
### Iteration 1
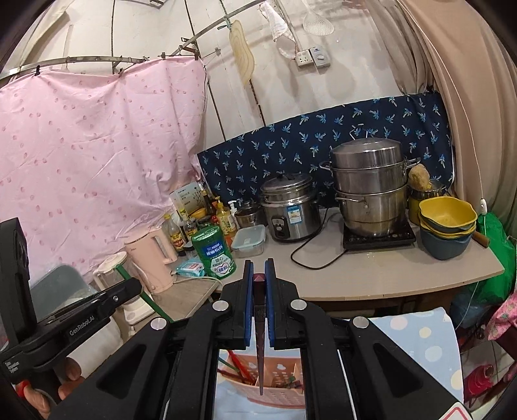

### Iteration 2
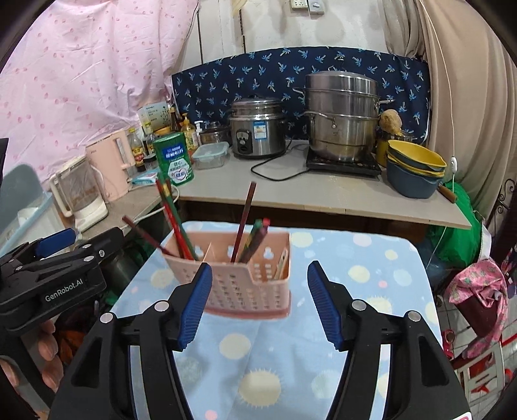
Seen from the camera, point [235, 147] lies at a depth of 82.6 centimeters.
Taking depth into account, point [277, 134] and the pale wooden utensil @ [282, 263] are 64.5 centimeters apart.
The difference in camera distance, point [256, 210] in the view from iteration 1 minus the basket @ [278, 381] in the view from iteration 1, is 78.1 centimeters.
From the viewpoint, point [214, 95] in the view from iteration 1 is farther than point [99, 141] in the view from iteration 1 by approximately 46.6 centimeters.
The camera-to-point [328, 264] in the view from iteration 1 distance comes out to 65.6 centimeters.
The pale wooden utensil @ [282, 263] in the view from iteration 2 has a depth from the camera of 30.0 centimeters.
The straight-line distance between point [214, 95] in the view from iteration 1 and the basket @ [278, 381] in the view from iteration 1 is 140.7 centimeters.
